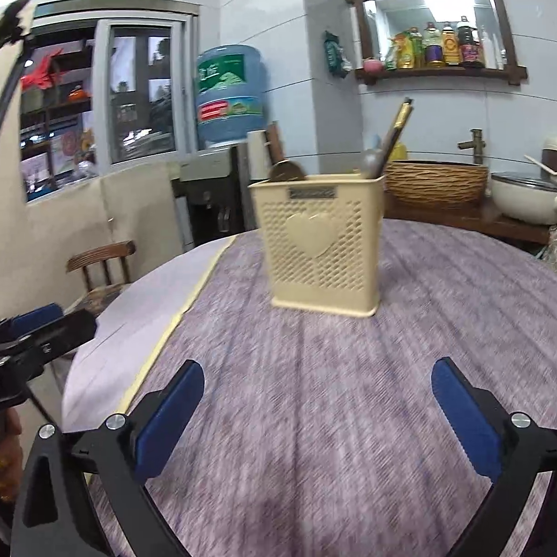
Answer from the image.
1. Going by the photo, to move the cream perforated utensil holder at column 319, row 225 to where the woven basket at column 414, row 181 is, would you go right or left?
right
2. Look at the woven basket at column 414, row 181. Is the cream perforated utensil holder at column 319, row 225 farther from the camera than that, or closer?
closer
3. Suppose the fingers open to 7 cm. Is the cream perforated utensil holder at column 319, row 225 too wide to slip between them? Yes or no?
Yes
